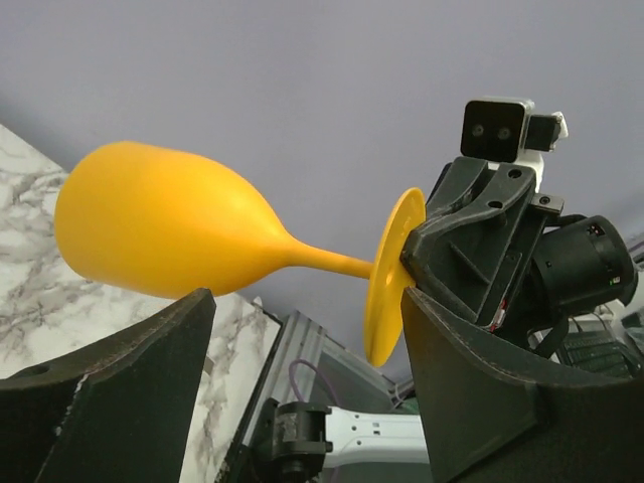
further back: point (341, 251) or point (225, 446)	point (341, 251)
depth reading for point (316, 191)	0.657 meters
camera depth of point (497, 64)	0.503 meters
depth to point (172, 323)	0.109 meters
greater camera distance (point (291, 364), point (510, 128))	point (291, 364)
